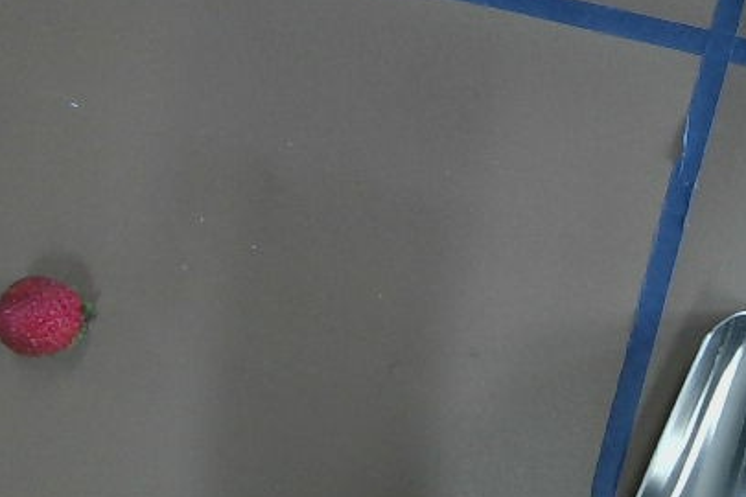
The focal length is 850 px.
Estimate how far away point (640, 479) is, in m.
0.335
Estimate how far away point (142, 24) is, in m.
0.334
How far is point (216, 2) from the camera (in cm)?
33.2
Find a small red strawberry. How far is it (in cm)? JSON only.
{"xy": [41, 315], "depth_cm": 32.3}
